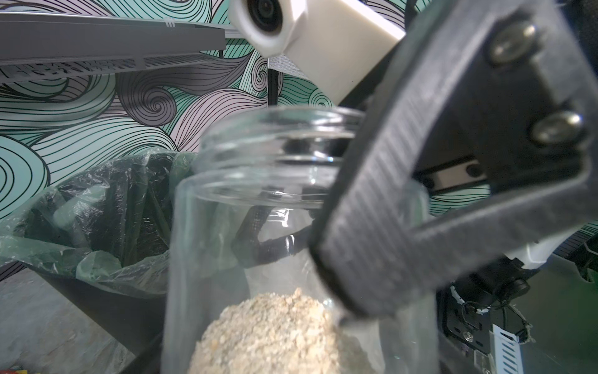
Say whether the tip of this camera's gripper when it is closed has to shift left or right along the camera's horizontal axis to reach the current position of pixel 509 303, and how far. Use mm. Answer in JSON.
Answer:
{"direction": "right", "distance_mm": 410}

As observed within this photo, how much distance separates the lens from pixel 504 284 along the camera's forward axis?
1.199 feet

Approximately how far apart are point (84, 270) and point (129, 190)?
0.531 ft

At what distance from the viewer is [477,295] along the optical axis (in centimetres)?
39.5

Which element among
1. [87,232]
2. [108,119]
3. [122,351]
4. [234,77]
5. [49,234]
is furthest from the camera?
[234,77]

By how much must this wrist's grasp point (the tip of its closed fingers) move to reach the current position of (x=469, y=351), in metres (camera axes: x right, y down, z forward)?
(0.298, 0.206, 0.262)

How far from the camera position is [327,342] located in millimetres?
55

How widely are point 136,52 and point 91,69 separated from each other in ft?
0.22

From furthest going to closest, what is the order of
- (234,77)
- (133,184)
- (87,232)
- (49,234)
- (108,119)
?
(234,77) → (108,119) → (133,184) → (87,232) → (49,234)

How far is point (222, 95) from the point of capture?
2.254 feet

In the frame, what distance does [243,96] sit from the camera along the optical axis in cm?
75.5

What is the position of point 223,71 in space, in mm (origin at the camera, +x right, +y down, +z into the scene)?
(-226, -350, 658)

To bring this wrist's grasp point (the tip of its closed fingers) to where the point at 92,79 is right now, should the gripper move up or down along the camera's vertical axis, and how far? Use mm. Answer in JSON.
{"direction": "up", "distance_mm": 266}

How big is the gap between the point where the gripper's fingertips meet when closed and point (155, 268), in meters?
0.15

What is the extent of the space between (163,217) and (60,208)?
0.413 feet

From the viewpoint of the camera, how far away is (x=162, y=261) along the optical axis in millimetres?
182

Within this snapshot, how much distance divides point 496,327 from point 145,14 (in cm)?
91.2

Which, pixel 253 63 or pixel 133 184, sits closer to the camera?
pixel 133 184

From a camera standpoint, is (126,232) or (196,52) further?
(196,52)

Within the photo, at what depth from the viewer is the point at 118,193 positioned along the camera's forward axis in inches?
11.27

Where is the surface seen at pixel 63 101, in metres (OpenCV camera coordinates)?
(-0.454, -0.165, 0.410)

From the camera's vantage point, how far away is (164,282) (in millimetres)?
196

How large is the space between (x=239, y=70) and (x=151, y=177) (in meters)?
0.53

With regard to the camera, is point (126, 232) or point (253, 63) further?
point (253, 63)

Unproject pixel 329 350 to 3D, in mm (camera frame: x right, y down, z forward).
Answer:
(9, 39, 54)

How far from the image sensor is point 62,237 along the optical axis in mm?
232
